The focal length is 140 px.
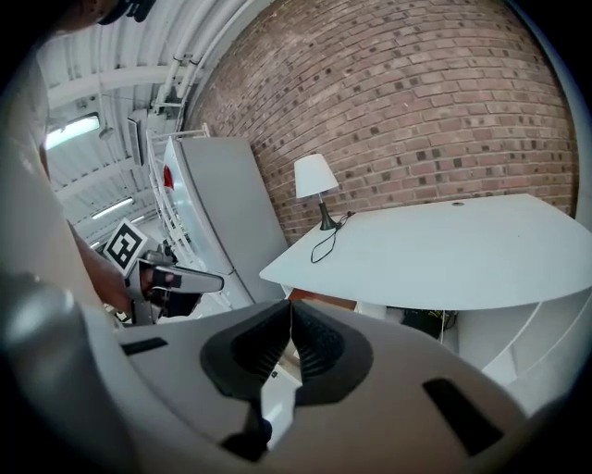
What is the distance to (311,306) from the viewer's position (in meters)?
0.09

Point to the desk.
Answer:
[445, 259]

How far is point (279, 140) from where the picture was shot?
0.87 meters

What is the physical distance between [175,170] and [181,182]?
10.0 centimetres

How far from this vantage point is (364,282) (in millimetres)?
300

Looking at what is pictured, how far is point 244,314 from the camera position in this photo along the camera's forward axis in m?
0.08

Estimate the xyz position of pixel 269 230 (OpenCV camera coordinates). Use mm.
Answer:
(-179, -9, 1045)

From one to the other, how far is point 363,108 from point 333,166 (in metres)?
0.35

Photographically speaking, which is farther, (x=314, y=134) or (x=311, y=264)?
(x=314, y=134)

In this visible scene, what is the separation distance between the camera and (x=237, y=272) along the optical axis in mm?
806

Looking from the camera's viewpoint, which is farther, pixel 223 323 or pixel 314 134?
pixel 314 134

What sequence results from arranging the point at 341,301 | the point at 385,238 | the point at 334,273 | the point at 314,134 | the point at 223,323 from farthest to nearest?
the point at 314,134 → the point at 341,301 → the point at 385,238 → the point at 334,273 → the point at 223,323

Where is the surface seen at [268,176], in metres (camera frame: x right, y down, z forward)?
(-0.197, -0.448, 1.068)

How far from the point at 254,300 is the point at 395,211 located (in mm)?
993

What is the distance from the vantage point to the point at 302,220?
1061 mm

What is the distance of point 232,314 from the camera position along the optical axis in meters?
0.07

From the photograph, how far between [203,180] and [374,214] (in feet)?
3.13

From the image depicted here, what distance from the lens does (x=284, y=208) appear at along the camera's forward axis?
1122mm
